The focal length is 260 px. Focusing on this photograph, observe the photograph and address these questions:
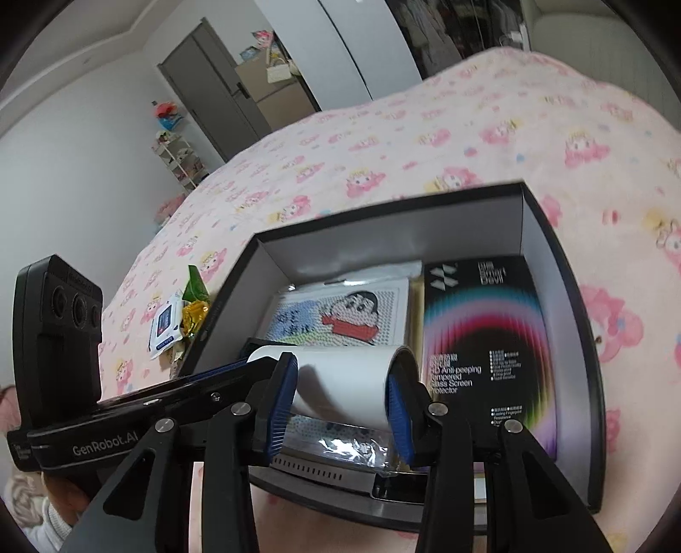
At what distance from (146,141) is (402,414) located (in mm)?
3062

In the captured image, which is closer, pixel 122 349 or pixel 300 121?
pixel 122 349

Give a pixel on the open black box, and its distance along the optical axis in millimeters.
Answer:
(553, 238), 129 millimeters

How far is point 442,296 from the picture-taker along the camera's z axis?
0.216 meters

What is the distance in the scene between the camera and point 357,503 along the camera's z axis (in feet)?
0.472

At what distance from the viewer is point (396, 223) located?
240mm

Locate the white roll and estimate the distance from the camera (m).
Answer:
(341, 383), 0.117 m

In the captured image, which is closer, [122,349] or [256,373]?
[256,373]

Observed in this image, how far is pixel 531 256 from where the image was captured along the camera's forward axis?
7.35 inches

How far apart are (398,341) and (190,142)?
3172 mm

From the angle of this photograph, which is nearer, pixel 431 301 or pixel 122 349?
pixel 431 301

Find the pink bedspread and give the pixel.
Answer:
(468, 128)

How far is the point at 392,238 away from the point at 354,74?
5.958 feet

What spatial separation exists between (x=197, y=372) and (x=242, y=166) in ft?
3.510

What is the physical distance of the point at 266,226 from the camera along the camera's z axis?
511mm

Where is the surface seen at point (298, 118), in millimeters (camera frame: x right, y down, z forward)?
(-316, -1409, 1789)

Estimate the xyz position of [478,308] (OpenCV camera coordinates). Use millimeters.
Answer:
(116, 15, 193)

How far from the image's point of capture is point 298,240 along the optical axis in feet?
0.953

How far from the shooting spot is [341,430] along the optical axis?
0.598 ft

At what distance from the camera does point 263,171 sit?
79.8cm
